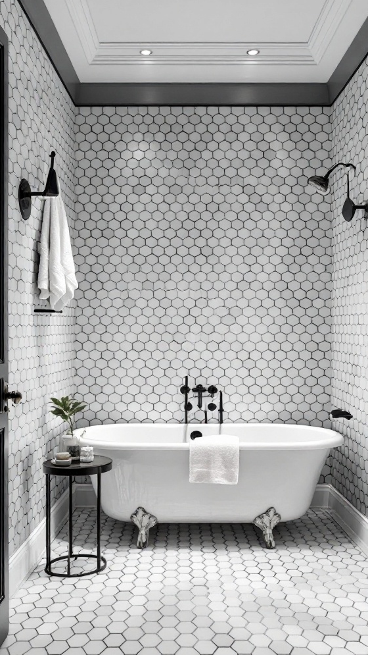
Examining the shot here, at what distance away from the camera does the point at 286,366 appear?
13.3 ft

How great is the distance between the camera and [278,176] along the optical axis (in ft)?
13.3

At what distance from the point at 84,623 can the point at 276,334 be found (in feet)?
7.73

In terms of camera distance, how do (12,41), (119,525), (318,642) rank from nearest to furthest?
(318,642) < (12,41) < (119,525)

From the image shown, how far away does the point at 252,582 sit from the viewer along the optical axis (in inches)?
110

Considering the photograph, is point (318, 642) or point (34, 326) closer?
point (318, 642)

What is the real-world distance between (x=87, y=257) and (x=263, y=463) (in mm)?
1940

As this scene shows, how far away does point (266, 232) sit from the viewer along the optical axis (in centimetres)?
407

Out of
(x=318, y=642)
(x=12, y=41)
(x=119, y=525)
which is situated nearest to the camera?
(x=318, y=642)

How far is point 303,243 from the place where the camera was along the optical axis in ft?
13.4

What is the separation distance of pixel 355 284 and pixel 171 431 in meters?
1.59

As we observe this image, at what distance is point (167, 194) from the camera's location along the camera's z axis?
406 centimetres

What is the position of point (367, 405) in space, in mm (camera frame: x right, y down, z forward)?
(1078, 457, 3285)

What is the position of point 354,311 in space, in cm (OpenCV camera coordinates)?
(108, -10, 352)

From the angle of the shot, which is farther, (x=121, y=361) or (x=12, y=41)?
(x=121, y=361)

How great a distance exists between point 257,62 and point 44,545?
330cm

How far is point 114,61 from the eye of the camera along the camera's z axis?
3.67 meters

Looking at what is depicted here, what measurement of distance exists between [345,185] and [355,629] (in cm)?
263

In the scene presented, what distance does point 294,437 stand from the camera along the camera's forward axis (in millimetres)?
3834

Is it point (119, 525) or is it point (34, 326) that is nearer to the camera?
point (34, 326)

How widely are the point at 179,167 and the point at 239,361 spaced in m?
1.48

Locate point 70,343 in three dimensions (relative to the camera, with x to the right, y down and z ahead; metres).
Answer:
(-0.80, 0.12, 3.94)

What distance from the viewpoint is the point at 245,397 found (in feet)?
13.3
